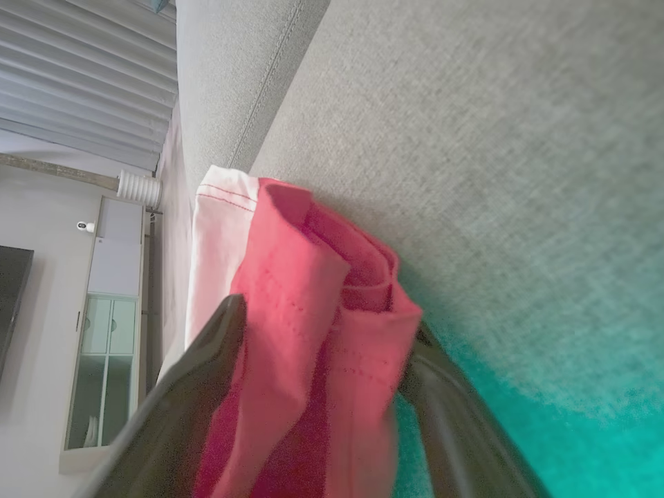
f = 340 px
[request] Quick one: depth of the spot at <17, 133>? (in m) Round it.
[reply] ~3.09 metres
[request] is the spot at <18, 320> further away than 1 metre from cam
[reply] yes
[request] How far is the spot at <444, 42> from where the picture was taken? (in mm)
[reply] ~100 millimetres
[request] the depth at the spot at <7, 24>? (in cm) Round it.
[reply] ~254 centimetres
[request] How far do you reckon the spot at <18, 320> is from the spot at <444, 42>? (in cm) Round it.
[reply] ~296 centimetres
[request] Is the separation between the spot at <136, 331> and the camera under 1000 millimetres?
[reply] no
